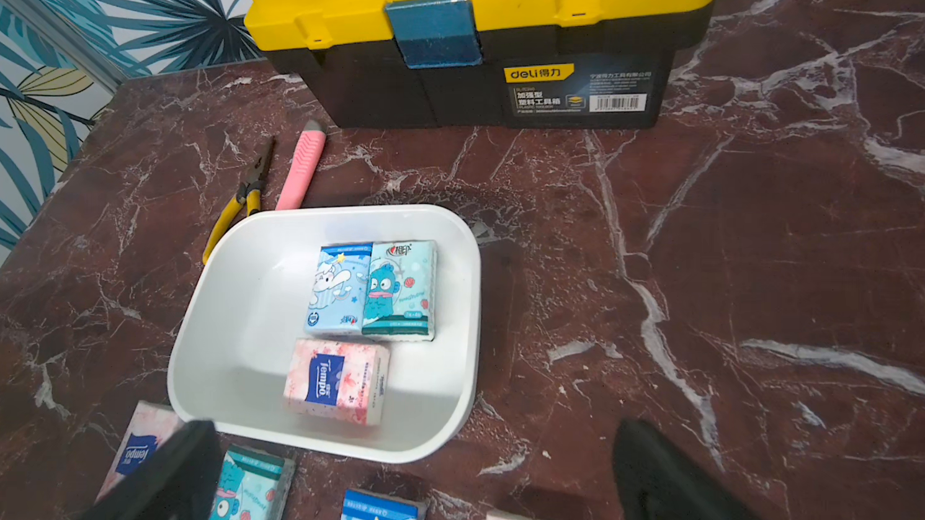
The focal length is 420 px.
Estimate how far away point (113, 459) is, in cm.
38.2
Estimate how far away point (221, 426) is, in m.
0.29
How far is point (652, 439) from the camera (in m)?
0.08
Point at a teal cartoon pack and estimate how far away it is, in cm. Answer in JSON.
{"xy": [401, 309], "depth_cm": 32.6}
